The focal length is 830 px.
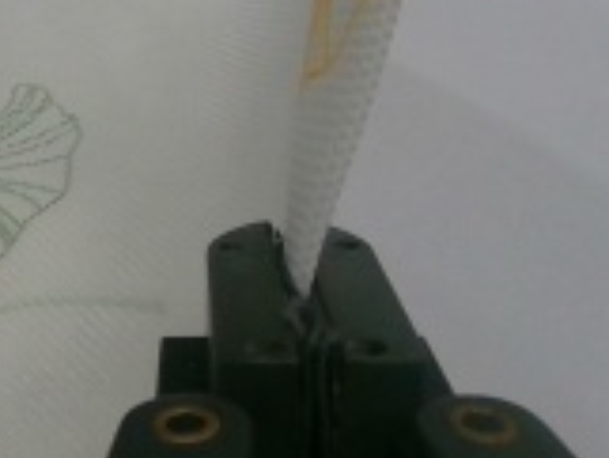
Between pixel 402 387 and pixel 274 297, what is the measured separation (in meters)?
0.020

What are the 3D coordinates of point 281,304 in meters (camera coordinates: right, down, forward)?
(-0.003, 0.009, 0.093)

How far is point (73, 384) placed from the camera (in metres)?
0.166

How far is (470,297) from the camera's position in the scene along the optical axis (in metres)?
0.185

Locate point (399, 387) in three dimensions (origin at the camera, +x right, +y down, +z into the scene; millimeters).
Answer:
(9, 15, 81)

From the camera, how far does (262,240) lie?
0.117 metres

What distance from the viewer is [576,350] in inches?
7.13

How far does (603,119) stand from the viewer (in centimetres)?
21.8

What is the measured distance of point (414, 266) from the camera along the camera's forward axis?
0.188 m

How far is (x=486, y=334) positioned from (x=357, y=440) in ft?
0.346

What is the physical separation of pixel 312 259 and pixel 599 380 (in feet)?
0.330

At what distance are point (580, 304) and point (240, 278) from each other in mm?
112

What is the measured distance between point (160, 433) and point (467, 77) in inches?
6.69

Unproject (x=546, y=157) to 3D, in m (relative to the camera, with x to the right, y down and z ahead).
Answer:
(0.058, -0.018, 0.210)

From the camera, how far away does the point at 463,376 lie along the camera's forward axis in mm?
174

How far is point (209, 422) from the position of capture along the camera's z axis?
7.3 centimetres

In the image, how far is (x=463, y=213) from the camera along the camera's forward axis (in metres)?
0.197
